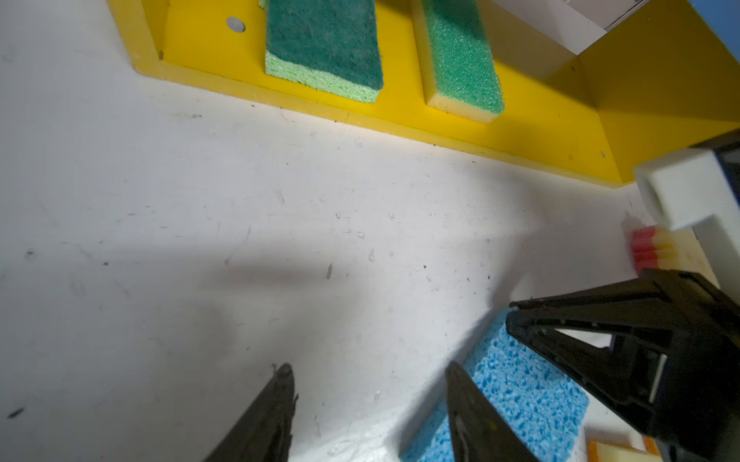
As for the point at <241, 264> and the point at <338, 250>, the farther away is the point at <338, 250>.
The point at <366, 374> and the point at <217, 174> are 12.6 centimetres apart.
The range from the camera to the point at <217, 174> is 13.3 centimetres.
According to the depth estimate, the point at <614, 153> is 34.1 centimetres from the camera.
